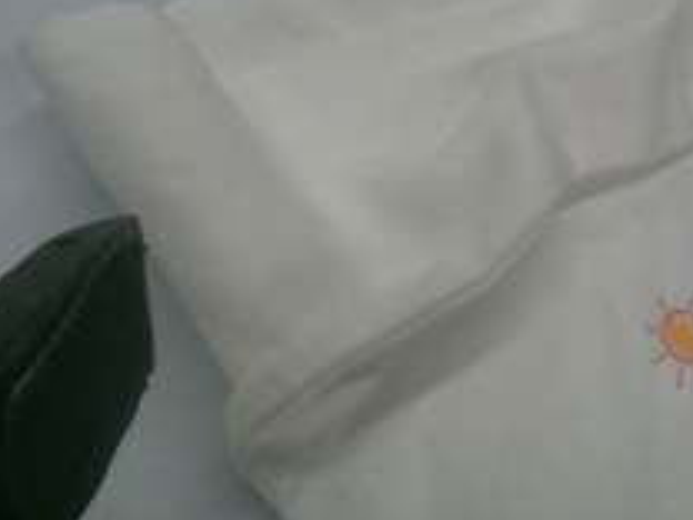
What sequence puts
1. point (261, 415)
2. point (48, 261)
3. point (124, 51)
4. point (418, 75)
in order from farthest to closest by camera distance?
point (418, 75) > point (124, 51) > point (261, 415) > point (48, 261)

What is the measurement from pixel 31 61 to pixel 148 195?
4.6cm

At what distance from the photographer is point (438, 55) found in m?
0.22

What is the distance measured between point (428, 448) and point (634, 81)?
118 millimetres

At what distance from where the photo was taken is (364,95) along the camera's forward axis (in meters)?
0.21

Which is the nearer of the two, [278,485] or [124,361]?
[124,361]

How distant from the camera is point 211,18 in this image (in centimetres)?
20.5

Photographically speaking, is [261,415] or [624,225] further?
[624,225]

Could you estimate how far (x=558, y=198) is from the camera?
6.56 inches

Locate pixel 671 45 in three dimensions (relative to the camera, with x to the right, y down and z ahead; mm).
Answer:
(97, -64, 208)

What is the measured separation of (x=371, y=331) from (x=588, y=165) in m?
0.09

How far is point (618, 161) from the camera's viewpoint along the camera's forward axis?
202mm

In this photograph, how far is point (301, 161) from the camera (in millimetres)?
198

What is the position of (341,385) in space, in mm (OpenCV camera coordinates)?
(-1, 24, 142)

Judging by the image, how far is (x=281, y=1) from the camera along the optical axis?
20.9 cm

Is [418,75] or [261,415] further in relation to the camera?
[418,75]

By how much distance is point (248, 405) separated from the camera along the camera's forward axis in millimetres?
140

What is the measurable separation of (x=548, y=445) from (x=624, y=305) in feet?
0.15

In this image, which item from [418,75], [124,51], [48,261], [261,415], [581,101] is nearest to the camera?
[48,261]

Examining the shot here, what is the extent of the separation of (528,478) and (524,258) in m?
0.06

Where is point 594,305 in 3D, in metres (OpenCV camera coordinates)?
(0.066, 0.012, 0.190)

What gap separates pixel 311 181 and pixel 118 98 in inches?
2.25

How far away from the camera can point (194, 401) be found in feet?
0.54
